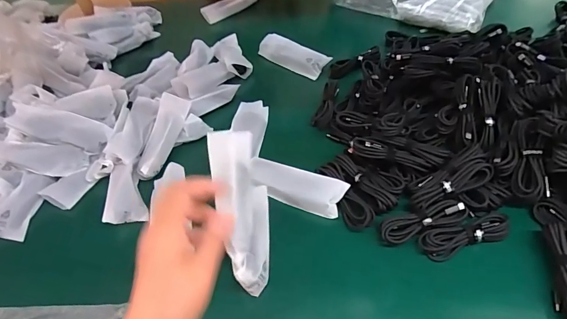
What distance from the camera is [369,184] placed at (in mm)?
503

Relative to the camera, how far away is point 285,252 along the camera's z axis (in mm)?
509

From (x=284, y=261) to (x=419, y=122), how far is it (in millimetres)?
300

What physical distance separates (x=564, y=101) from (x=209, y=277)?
1.726 ft

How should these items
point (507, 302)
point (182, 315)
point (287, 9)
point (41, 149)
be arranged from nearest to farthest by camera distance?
point (182, 315) → point (507, 302) → point (41, 149) → point (287, 9)

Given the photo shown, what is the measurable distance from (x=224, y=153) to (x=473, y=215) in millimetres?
329

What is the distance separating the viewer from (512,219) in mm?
475

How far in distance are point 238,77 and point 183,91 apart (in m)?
0.130

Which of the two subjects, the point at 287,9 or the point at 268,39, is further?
the point at 287,9

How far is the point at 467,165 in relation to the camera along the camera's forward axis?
18.82 inches

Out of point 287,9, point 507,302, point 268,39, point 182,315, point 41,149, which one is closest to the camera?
point 182,315

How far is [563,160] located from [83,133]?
681 mm

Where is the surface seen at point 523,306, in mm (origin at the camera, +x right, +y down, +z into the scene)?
(271, 166, 411)

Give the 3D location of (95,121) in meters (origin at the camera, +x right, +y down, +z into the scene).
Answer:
(-0.310, -0.062, 0.597)

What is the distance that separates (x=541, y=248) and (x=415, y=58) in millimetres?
348

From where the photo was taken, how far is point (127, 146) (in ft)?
1.877

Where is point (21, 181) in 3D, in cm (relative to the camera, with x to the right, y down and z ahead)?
(-40.2, 3.5, 55.1)

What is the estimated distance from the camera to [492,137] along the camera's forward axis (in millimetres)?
530

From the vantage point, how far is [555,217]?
1.493 ft

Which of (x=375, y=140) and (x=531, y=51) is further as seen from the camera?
(x=531, y=51)

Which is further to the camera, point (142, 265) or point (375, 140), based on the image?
point (375, 140)

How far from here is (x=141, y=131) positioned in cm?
59.4

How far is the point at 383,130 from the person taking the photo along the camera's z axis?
1.706 feet
